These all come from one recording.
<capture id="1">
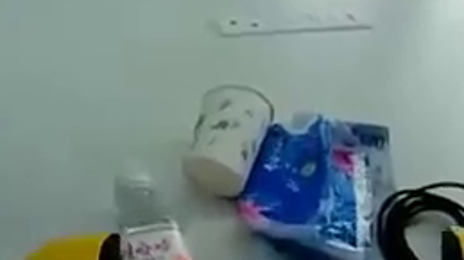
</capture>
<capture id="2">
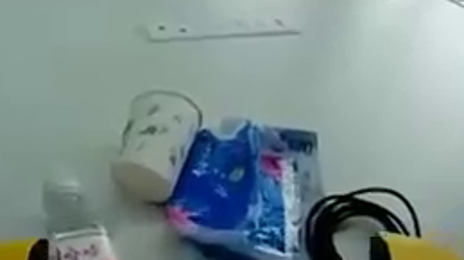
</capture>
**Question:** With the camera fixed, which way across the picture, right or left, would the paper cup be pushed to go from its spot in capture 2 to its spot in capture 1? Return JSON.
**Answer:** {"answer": "right"}

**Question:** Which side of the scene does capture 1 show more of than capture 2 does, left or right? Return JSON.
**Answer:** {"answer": "left"}

